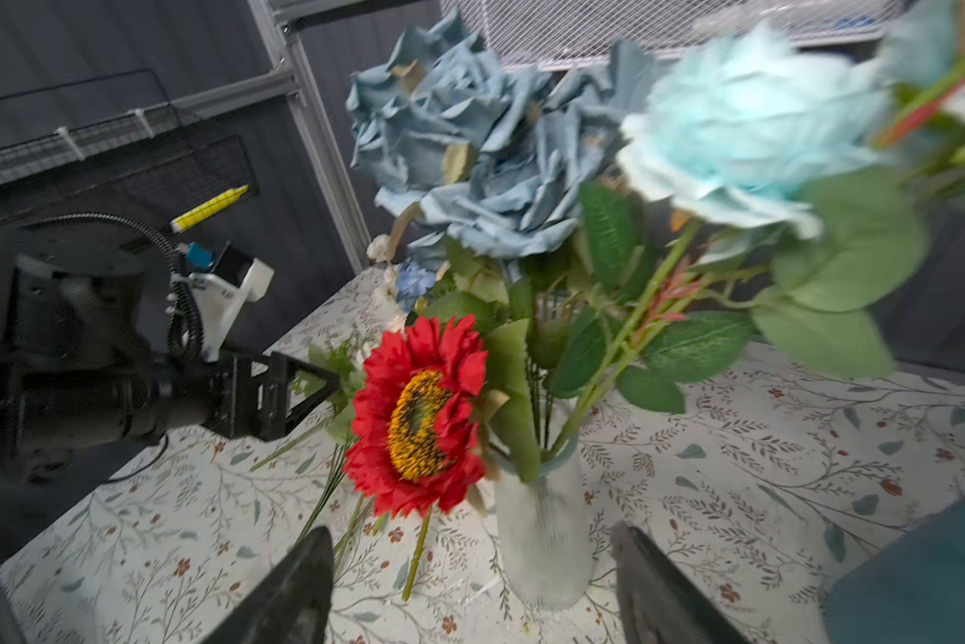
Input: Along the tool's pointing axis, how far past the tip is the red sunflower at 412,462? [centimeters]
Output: Roughly 7 centimeters.
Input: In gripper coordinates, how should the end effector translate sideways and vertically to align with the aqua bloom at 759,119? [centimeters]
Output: Go 8 centimeters right and 9 centimeters up.
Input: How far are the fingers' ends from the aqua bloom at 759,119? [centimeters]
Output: Approximately 13 centimeters.
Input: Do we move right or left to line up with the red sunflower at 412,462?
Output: I'm going with left.
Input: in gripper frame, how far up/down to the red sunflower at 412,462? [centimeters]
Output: Move 4 centimeters down.
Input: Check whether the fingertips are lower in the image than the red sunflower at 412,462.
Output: Yes.
